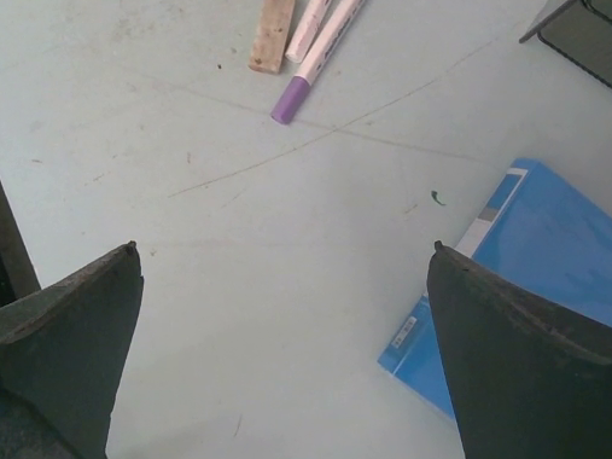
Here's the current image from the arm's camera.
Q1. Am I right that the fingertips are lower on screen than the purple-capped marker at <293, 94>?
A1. Yes.

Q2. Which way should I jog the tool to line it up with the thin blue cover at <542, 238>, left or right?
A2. It's right for the thin blue cover at <542, 238>.

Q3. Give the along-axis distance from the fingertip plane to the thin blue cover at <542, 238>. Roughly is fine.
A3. Around 10 centimetres forward.

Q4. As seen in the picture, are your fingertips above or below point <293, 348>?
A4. In the picture, the fingertips are above point <293, 348>.

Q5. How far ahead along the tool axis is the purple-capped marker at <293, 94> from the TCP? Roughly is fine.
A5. Estimated 18 centimetres.

